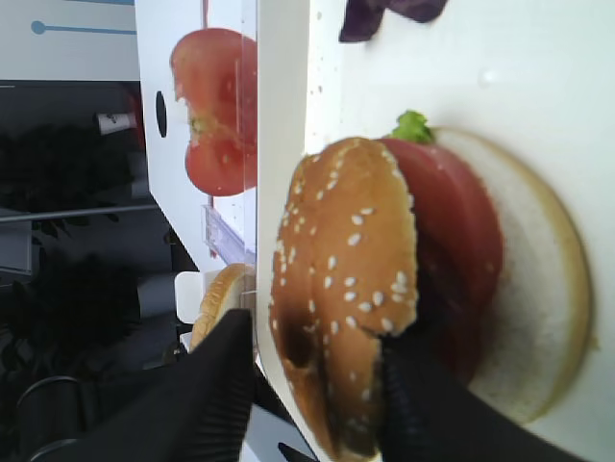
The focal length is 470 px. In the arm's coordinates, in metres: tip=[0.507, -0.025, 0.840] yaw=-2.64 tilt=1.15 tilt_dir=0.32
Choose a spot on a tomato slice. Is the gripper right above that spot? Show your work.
Tomato slice: pixel (212, 60)
Spot straight below the gripper: (496, 306)
Offset right in the image: about -0.158 m
Offset up in the image: about 0.084 m
Image right, in the arm's axes = (cos(yaw), sin(yaw)) = (cos(-2.64), sin(-2.64)) = (-0.877, -0.481)
Image up, in the arm's axes = (-sin(yaw), cos(yaw)) = (0.481, -0.877)
Move = offset right * image right + offset up * image up = -0.158 * (-0.877, -0.481) + 0.084 * (0.481, -0.877) = (0.179, 0.002) m
Target = tip + move = (0.507, -0.025) + (0.179, 0.002) = (0.686, -0.023) m
Length of the move = sqrt(0.179^2 + 0.002^2) = 0.179 m
Lined up (within 0.02 m)? 0.179 >= 0.02, so no
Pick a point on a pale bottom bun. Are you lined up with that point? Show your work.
Pale bottom bun: pixel (534, 329)
Spot straight below the gripper: (496, 306)
Offset right in the image: about 0.023 m
Offset up in the image: about 0.004 m
Image right, in the arm's axes = (cos(yaw), sin(yaw)) = (cos(-2.64), sin(-2.64)) = (-0.877, -0.481)
Image up, in the arm's axes = (-sin(yaw), cos(yaw)) = (0.481, -0.877)
Move = offset right * image right + offset up * image up = 0.023 * (-0.877, -0.481) + 0.004 * (0.481, -0.877) = (-0.018, -0.015) m
Target = tip + move = (0.507, -0.025) + (-0.018, -0.015) = (0.489, -0.040) m
Length of the move = sqrt((-0.018)^2 + (-0.015)^2) = 0.023 m
Lined up (within 0.02 m)? 0.023 >= 0.02, so no
